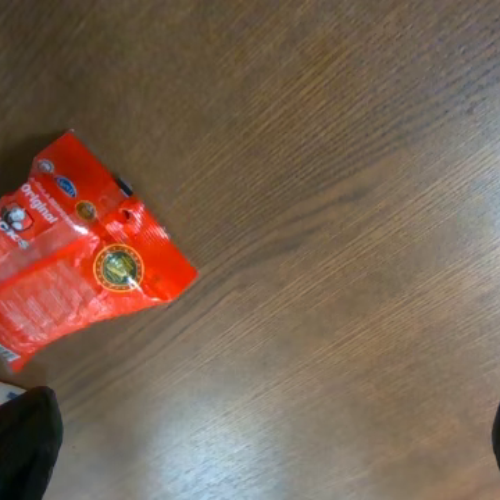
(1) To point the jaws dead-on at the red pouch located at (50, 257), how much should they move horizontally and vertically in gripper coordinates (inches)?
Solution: 5.0 inches to the left and 1.5 inches down.
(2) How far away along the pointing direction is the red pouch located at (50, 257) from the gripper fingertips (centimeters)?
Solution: ~15.6 centimeters.
